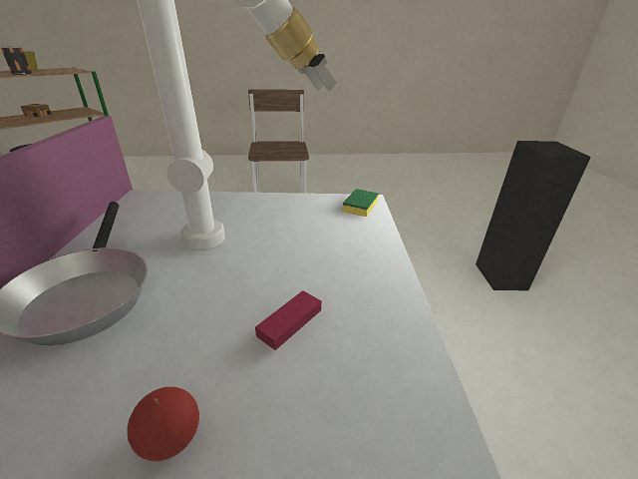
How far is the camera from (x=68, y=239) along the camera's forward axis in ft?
2.563

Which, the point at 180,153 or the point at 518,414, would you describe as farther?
the point at 518,414

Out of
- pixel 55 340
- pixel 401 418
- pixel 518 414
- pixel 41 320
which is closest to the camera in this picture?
pixel 401 418

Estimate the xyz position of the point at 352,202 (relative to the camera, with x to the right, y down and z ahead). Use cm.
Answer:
(9.5, -10.6, 94.3)

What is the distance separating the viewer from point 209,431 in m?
0.423

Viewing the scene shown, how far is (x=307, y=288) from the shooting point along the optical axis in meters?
0.663

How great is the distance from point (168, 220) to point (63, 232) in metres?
0.228

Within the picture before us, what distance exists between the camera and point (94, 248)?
2.245ft

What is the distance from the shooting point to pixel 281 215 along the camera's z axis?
3.042ft

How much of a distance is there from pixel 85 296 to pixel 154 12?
0.513 m

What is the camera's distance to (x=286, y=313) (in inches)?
22.47

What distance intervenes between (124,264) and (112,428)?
1.147ft

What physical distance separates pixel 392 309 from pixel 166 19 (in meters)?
0.636

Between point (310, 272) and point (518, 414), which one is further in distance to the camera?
point (518, 414)

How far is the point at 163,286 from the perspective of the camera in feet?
2.156

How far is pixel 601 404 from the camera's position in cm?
131.2

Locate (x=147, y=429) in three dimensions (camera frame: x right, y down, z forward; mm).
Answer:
(-186, 206, 359)

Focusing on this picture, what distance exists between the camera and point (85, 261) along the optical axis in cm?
67.9

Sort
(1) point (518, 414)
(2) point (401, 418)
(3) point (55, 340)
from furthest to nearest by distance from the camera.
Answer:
(1) point (518, 414)
(3) point (55, 340)
(2) point (401, 418)

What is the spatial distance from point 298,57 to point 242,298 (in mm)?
442

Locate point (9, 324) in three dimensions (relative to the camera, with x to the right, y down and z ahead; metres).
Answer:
(-0.508, 0.140, 0.544)

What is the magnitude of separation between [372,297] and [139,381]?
0.410m

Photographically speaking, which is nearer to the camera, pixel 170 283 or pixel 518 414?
pixel 170 283
